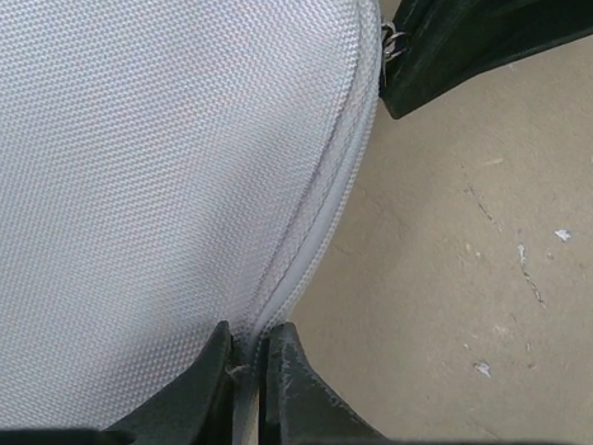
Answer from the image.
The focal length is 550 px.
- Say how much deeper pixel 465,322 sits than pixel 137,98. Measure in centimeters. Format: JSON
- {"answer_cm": 9.1}
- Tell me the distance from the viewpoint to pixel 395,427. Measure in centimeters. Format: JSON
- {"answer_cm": 23.1}
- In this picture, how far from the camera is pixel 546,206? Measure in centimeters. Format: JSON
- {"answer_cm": 25.0}
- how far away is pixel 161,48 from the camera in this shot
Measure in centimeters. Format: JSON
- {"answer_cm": 14.8}
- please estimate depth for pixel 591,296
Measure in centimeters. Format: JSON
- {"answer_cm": 24.6}
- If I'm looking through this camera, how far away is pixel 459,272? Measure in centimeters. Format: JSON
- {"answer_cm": 24.2}
